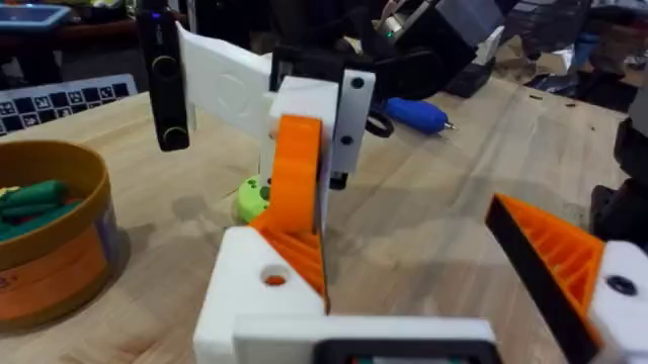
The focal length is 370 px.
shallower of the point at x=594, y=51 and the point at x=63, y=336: point at x=63, y=336
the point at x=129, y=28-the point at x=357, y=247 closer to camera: point at x=357, y=247
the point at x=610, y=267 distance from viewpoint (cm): 10.0
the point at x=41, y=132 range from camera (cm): 51.6
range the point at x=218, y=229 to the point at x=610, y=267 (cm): 35.3
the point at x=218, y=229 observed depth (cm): 39.7
